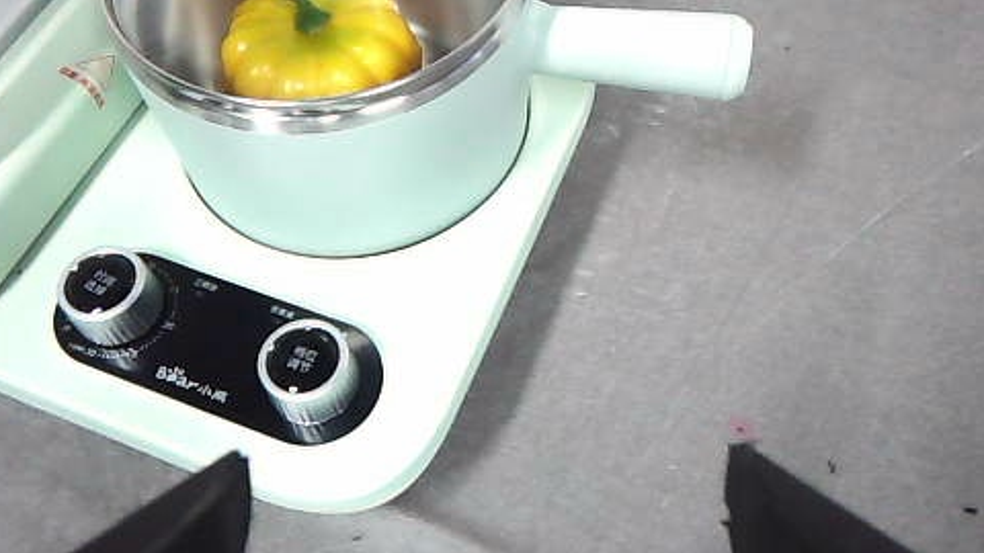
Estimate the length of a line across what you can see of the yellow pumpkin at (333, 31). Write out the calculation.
Actual span ≈ 7.4 cm
Edge pixels: (220, 45), (405, 23)
Span in pixels = √((405 − 220)² + (45 − 23)²) = 186 px
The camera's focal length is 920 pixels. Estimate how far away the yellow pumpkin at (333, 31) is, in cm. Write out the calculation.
Depth = focal length × actual span / span in pixels = 920 × 7.4 / 186 = 36.6 cm
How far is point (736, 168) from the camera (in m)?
0.453
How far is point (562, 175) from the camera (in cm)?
41.3
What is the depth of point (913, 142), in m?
0.457
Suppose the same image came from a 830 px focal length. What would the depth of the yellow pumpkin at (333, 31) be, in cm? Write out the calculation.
Depth = focal length × actual span / span in pixels = 830 × 7.4 / 186 = 33.0 cm
